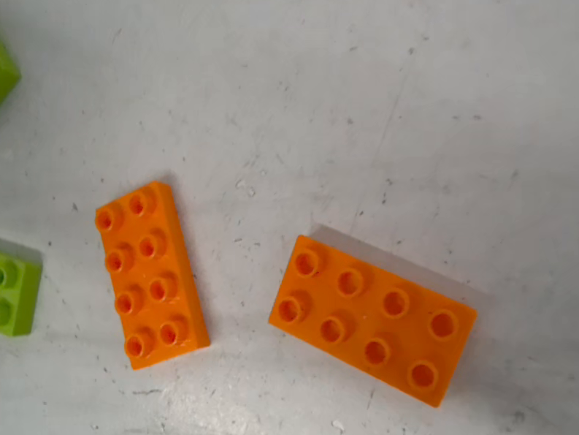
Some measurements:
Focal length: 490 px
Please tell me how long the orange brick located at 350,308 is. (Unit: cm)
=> 6.3 cm.
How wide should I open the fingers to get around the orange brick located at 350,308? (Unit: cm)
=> 3.1 cm.
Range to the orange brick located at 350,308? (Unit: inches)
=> 6.5 in.
